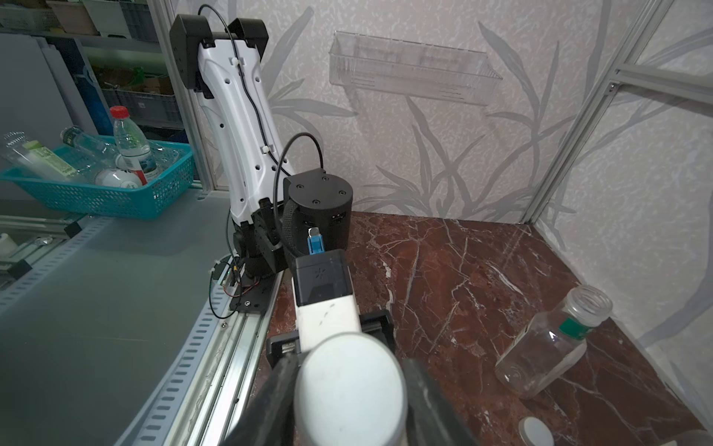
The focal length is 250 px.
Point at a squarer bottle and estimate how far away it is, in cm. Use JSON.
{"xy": [548, 346], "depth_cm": 33.8}
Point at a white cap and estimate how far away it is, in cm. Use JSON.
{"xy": [350, 387], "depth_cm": 8.1}
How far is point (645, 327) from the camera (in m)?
0.506
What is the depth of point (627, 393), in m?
0.418
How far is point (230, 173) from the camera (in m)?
0.407
